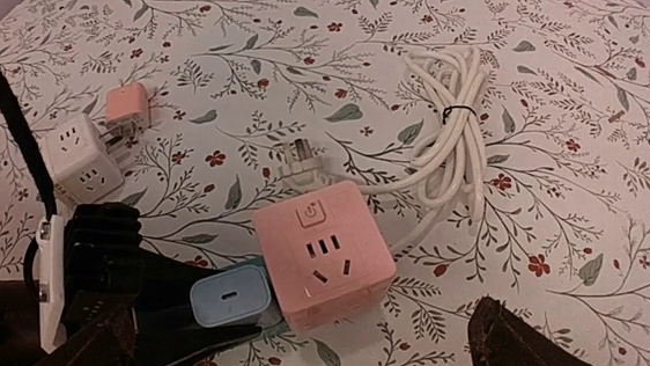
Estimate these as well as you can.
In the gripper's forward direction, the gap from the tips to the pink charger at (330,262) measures 78 millimetres.
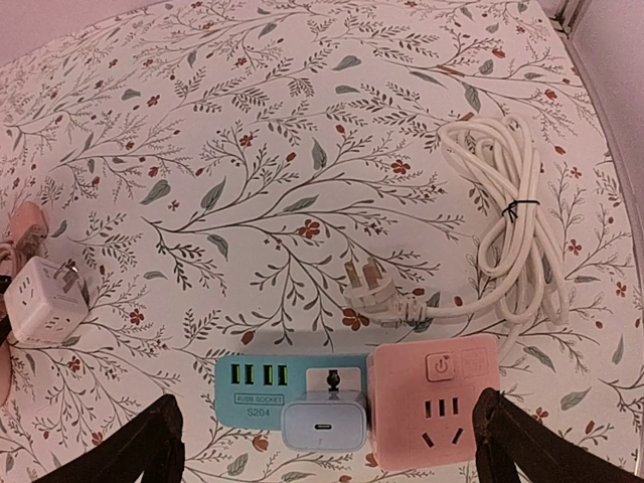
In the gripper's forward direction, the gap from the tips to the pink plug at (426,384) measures 34 millimetres.
